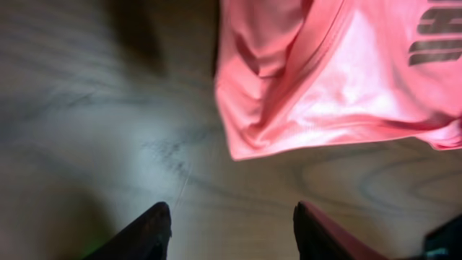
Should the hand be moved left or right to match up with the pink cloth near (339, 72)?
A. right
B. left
A
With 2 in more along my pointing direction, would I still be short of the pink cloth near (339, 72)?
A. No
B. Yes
B
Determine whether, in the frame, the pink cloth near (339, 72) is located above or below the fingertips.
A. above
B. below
A
